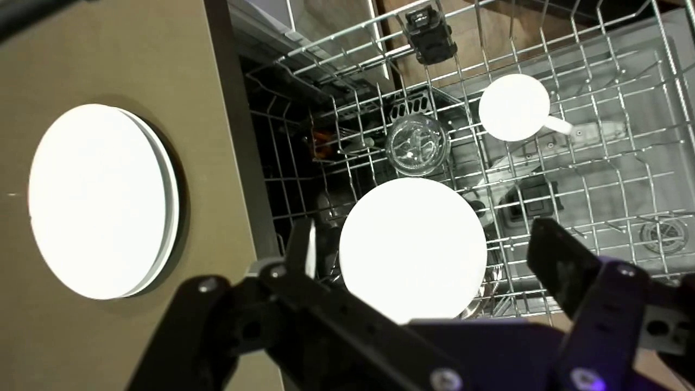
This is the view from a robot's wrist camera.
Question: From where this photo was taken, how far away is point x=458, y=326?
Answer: 9.6 centimeters

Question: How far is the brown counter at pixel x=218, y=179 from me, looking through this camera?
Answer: 38.4 centimeters

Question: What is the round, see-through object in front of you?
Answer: It is a clear glass.

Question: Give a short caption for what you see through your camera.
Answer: Robot gripper over an open dishwasher

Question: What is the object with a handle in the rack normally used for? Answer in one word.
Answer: Drinking

